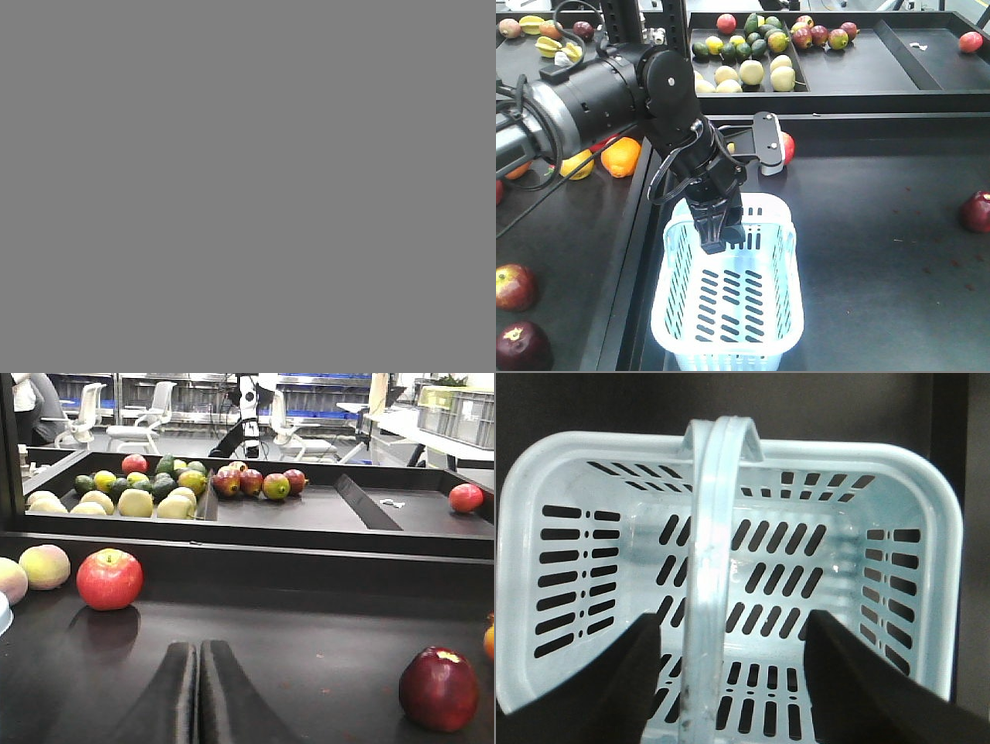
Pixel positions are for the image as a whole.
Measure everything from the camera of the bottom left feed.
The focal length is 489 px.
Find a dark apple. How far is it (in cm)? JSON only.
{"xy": [437, 688], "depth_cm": 49.6}
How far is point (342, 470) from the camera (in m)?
1.583
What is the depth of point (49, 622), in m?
0.718
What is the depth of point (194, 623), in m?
0.730
